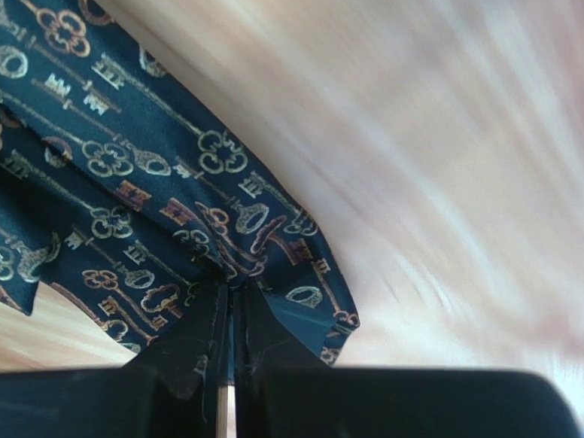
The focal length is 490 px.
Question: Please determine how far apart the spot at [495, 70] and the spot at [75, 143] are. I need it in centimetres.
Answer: approx. 9.6 centimetres

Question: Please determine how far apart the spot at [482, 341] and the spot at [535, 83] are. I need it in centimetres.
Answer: approx. 11.6 centimetres

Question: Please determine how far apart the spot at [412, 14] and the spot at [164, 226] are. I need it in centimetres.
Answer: approx. 7.6 centimetres

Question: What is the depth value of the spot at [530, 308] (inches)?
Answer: approx. 7.5 inches

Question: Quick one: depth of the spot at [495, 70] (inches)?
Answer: approx. 4.5 inches

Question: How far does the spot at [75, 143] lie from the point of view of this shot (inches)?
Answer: approx. 4.1 inches

